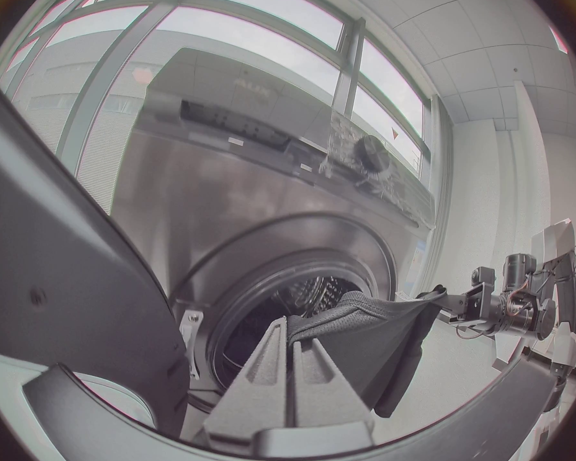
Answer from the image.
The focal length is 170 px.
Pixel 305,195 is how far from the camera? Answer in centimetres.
19.2 cm
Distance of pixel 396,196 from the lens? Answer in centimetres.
24.9 cm
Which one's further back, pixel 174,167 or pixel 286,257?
pixel 286,257
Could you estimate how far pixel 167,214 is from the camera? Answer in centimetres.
14.1 cm
